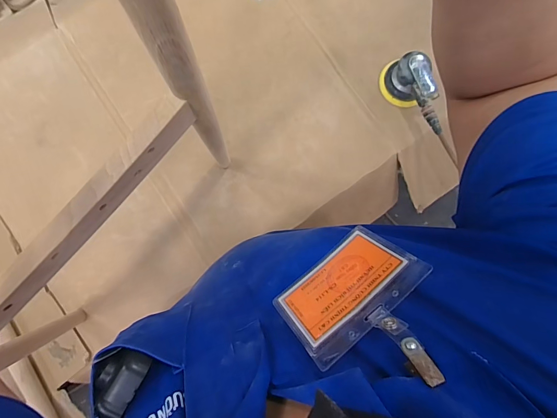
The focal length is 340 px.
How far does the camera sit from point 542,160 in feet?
0.763

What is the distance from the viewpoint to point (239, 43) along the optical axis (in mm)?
829

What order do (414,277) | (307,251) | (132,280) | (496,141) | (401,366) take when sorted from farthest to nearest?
(132,280), (307,251), (496,141), (414,277), (401,366)

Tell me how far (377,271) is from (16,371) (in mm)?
860

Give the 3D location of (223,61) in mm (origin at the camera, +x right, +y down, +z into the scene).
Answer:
(-130, -352, 822)

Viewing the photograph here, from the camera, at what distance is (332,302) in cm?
25.8

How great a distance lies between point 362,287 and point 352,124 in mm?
620

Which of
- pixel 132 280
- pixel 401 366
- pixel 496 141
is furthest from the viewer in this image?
pixel 132 280

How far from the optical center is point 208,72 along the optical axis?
2.679 feet

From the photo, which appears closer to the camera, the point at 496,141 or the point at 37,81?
the point at 496,141

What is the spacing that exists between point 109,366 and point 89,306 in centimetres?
60.9

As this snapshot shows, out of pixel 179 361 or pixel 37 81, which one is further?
pixel 37 81

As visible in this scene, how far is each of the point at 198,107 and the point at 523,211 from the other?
0.327m

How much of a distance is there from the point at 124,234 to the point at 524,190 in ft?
2.510

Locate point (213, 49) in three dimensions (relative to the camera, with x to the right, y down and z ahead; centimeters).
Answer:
(-15.6, -38.2, 82.3)

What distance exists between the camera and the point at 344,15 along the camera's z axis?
830 millimetres

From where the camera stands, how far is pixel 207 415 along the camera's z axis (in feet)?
0.748

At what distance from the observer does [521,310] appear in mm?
194

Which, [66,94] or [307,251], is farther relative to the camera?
[66,94]

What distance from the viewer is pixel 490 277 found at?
0.213 meters

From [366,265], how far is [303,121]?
1.940 ft

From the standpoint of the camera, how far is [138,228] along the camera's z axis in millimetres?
791

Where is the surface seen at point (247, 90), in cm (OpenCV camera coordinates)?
(-7.4, -28.1, 81.4)
